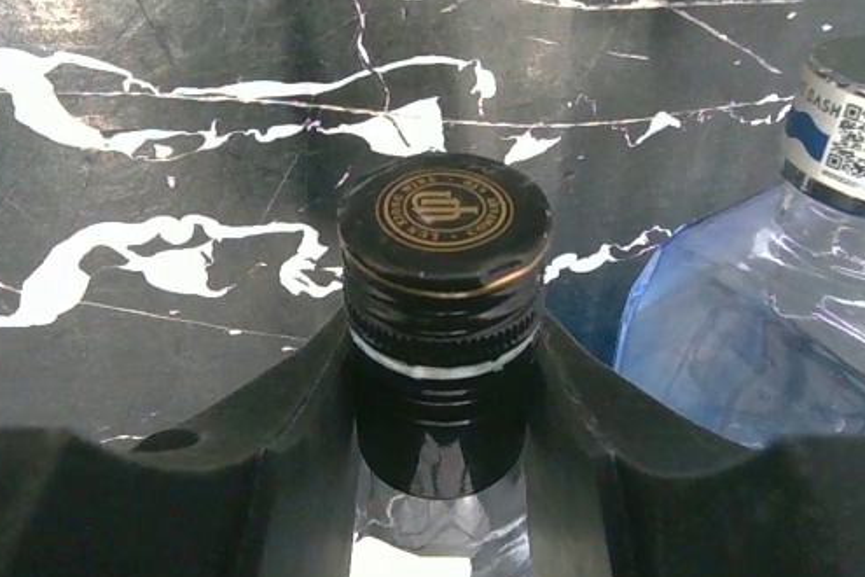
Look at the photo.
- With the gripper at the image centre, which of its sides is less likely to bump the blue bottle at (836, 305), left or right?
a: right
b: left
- b
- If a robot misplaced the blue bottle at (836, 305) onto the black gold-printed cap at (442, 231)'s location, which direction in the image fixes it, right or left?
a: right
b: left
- a
